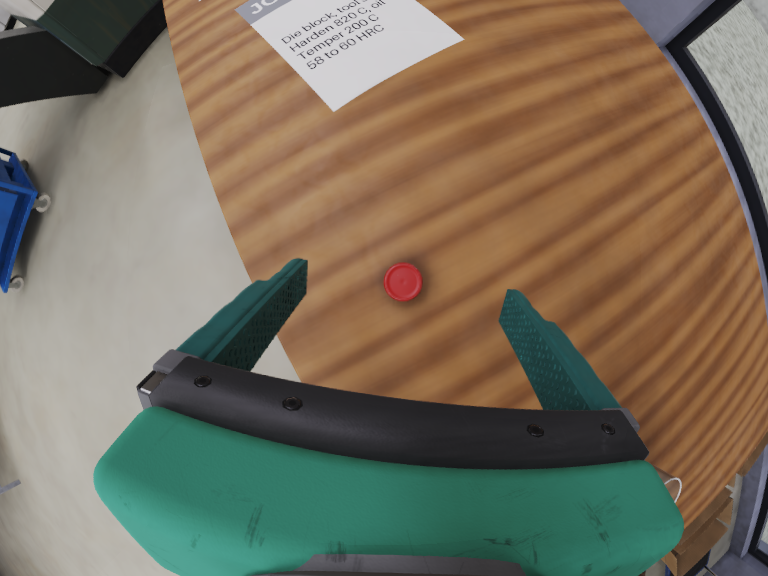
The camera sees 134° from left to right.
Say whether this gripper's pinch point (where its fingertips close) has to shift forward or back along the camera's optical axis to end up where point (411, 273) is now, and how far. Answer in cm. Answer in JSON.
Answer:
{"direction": "forward", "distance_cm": 11.3}

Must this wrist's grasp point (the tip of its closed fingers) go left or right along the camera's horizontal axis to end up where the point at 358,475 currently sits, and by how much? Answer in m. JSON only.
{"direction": "left", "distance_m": 0.019}

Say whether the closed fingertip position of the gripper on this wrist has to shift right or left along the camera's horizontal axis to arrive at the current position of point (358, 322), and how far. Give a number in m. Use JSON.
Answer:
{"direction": "left", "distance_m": 0.041}

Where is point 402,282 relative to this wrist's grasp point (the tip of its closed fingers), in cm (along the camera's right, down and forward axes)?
(0.4, -0.7, 11.4)

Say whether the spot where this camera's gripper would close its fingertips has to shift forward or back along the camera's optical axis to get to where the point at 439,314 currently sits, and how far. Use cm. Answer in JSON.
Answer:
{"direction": "forward", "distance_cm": 13.4}

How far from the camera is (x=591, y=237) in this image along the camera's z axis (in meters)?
0.340

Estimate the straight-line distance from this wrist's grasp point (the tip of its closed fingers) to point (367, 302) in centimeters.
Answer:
14.0

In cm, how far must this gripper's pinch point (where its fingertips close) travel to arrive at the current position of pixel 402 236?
14.7

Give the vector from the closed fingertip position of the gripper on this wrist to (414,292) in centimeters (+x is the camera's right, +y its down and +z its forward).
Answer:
(1.6, 0.2, 11.3)

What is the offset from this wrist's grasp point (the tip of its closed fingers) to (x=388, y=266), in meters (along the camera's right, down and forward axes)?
(-0.010, -0.025, 0.136)

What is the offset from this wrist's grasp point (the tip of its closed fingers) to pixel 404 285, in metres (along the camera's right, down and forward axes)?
(0.006, -0.005, 0.114)

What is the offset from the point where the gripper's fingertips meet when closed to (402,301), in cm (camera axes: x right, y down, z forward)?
(0.4, 1.1, 11.6)

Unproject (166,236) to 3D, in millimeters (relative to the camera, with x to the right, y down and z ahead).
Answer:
(-956, -226, 1211)

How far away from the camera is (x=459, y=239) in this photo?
1.123 ft

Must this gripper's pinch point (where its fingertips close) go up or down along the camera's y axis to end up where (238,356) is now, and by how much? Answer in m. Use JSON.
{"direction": "down", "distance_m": 0.024}

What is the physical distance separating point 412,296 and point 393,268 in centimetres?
3.3

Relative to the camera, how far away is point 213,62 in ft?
1.148

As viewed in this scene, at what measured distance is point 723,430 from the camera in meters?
0.331

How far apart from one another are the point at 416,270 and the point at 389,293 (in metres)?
0.035

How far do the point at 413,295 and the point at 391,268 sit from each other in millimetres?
34
